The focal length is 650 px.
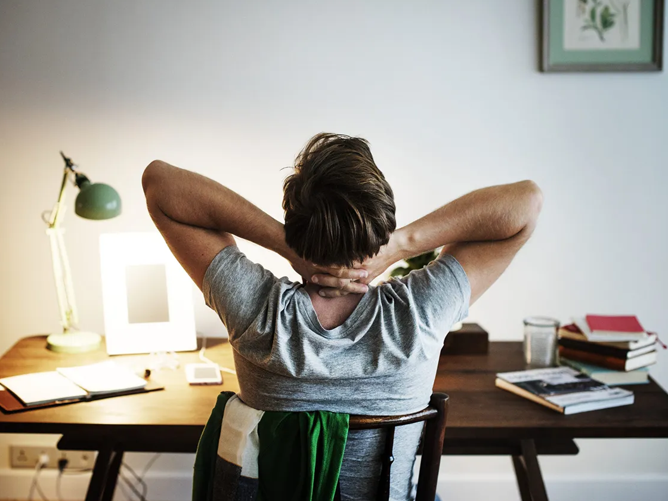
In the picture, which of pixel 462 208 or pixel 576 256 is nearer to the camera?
pixel 462 208

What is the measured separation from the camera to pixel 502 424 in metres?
1.52

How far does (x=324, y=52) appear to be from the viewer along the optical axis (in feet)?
7.69

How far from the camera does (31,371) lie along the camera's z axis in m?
1.88

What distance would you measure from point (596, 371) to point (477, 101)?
42.0 inches

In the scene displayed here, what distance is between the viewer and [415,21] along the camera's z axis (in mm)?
2337

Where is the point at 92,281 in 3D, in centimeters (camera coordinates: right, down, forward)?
(-91, 12, 245)

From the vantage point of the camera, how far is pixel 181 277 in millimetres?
2121

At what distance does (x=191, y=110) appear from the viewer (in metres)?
2.37

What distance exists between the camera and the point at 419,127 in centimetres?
239

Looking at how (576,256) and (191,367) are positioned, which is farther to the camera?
(576,256)

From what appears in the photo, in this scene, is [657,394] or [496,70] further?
[496,70]

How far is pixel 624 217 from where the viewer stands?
244cm

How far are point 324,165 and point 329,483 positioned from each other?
20.9 inches

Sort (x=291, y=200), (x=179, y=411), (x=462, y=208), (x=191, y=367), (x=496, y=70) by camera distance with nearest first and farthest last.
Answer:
(x=291, y=200)
(x=462, y=208)
(x=179, y=411)
(x=191, y=367)
(x=496, y=70)

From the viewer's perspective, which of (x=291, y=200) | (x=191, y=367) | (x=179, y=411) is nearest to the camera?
(x=291, y=200)

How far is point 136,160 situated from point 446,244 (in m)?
1.43

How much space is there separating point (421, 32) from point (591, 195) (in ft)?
2.86

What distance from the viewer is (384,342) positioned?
3.65 ft

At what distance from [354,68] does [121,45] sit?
837 millimetres

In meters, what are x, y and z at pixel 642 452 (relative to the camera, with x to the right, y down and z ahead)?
(1.21, 0.80, 2.56)

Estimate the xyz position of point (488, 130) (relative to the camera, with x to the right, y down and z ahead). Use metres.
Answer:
(0.57, -0.44, 2.39)

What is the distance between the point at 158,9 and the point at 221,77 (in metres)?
0.32
